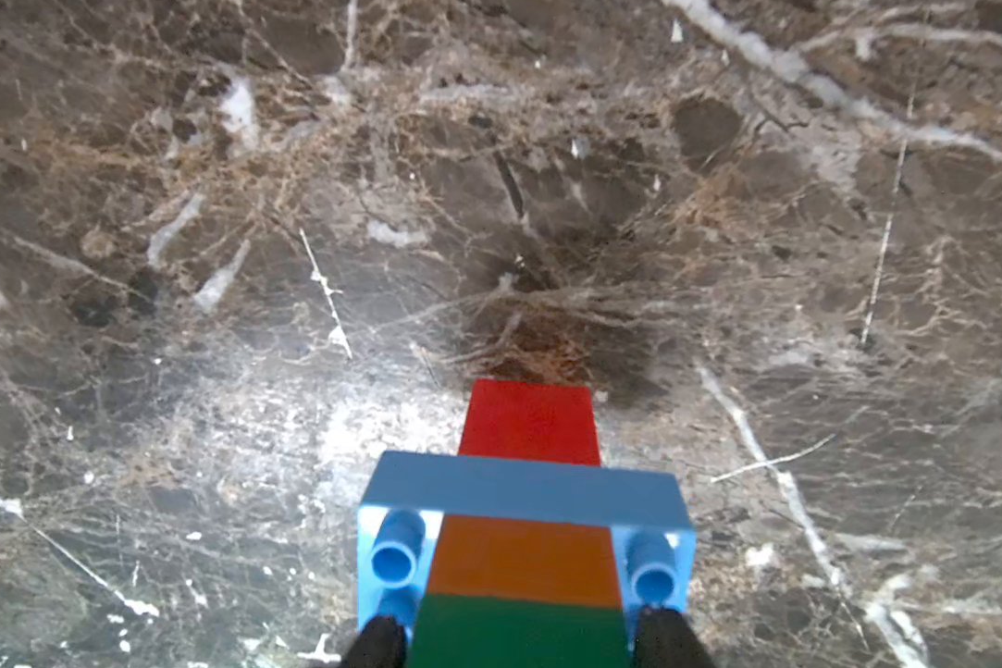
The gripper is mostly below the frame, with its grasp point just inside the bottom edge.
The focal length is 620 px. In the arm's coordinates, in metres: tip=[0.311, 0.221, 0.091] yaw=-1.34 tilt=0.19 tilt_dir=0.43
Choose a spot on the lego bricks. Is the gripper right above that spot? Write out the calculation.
Lego bricks: at (524, 555)
Spot straight below the gripper: (528, 646)
Offset right in the picture ≈ -0.002 m
Offset up in the picture ≈ 0.006 m
Picture right, in the arm's axes = (cos(yaw), sin(yaw)) = (cos(-1.34), sin(-1.34)) = (0.229, -0.973)
Picture up, in the arm's axes = (-sin(yaw), cos(yaw)) = (0.973, 0.229)
Move = offset right × picture right + offset up × picture up = -0.002 × (0.229, -0.973) + 0.006 × (0.973, 0.229) = (0.005, 0.003) m
Target = tip + move = (0.311, 0.221) + (0.005, 0.003) = (0.316, 0.224) m
Length of the move = √(0.005² + 0.003²) = 0.006 m
Lined up (within 0.02 m)? 0.006 < 0.02, so yes
